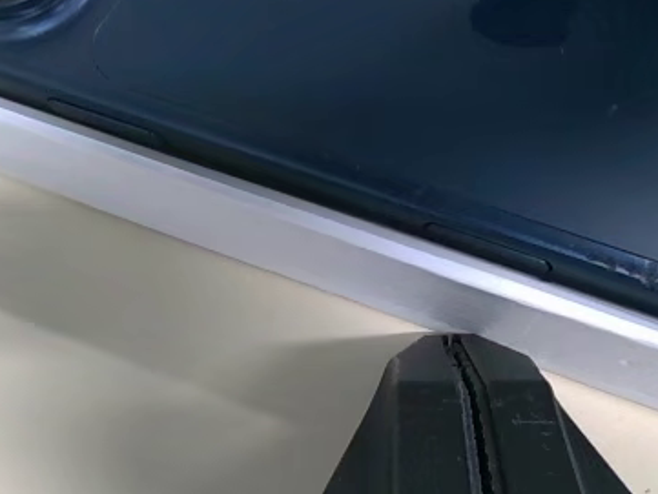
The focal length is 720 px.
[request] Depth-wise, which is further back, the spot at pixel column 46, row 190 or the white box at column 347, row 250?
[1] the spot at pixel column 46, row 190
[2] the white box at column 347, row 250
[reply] [1]
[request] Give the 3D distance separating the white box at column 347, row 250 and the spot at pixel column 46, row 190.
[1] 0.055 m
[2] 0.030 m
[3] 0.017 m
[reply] [1]
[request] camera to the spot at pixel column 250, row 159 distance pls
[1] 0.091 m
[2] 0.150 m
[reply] [1]
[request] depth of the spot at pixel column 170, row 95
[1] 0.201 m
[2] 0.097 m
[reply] [2]
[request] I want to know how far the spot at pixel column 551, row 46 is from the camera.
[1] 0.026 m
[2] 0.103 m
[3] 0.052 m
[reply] [2]
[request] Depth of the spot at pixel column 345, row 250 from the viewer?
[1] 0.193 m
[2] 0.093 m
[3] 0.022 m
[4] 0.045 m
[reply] [2]
